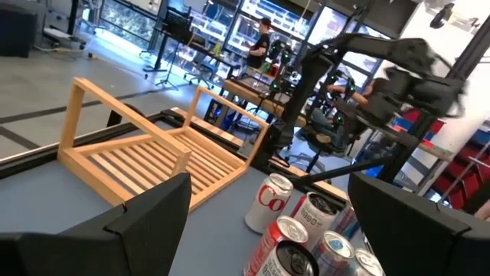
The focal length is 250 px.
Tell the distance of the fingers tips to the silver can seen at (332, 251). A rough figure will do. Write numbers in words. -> Thirty-one centimetres.
